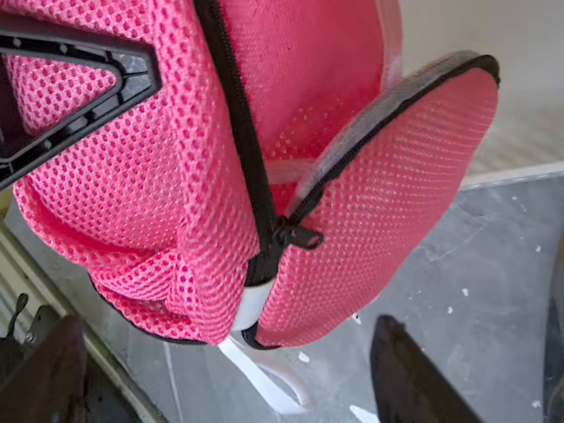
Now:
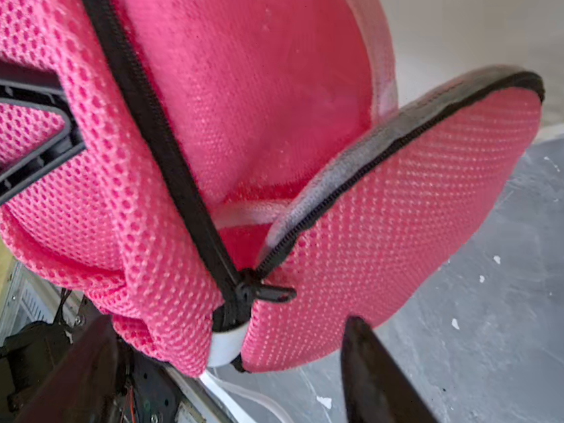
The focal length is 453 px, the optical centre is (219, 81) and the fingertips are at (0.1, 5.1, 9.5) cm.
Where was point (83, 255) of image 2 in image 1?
[102, 231]
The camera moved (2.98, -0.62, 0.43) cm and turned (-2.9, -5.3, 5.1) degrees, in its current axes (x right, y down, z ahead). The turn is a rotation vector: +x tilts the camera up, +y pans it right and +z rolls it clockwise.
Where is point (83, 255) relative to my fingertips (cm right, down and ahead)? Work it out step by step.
In image 1: (102, 231)
Lens distortion: small
Without the rotation = (102, 231) rotated by (2.9, 5.3, -5.1) degrees = (159, 211)
Shift in x = 159 - 83 = 76 px
Pixels from centre = 159 - 219 = -60 px
Depth = (focal length * move right - pixels from centre * move ahead) / shift = (453 * 2.98 - (-60) * 0.43) / 76 = (1349.94 - (-25.8)) / 76 = 1375.74 / 76 = 18.1 cm
Right of the camera ~ -5.5 cm
Down from the camera ~ 6.6 cm
From the fingertips = (right, down, depth) - fingertips = (-5.5, 6.6, 18.1) - (0.1, 5.1, 9.5) = (-5.6, 1.5, 8.6) cm
If I closed now, would that point be between the fingertips? no
